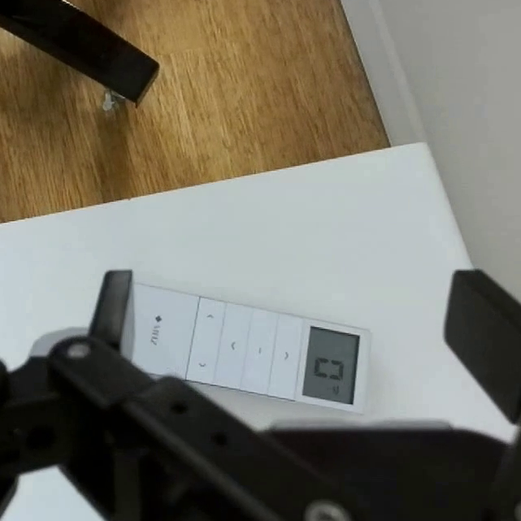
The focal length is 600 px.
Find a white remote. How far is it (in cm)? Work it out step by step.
Pixel: (258, 349)
Endpoints: (240, 390), (256, 308)
Span in pixels = sqrt((256 - 240)^2 + (390 - 308)^2) = 84 px
True span ≈ 4.4 cm
Distance from the camera = focal length * true span / span in pixels = 600 * 4.4 / 84 = 31.4 cm
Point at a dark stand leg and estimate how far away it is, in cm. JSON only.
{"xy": [77, 41], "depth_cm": 87.7}
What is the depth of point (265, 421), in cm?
30.4
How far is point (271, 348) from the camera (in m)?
0.313
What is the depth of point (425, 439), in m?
0.094
